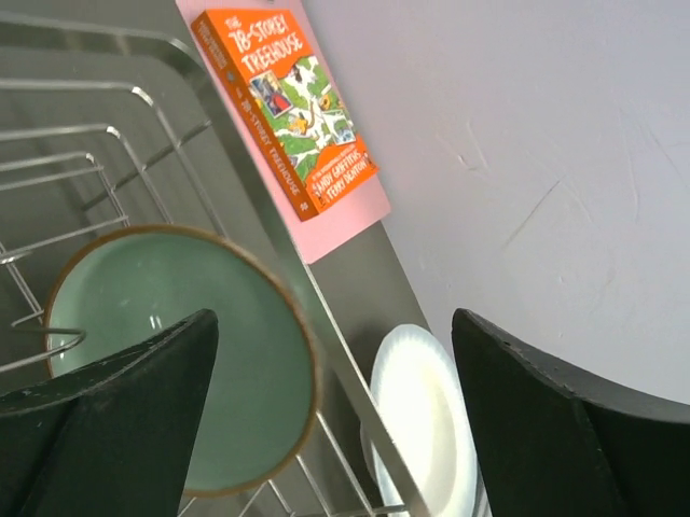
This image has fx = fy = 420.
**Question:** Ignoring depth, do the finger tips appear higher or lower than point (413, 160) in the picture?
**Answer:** lower

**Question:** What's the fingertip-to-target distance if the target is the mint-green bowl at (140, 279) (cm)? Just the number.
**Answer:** 8.6

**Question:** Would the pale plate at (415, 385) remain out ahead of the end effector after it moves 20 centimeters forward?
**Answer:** no

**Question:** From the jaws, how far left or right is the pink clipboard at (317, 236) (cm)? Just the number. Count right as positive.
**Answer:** -2.3

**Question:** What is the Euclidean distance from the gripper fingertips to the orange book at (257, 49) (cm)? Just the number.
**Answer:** 33.5

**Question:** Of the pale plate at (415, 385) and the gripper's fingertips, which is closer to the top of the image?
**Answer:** the gripper's fingertips

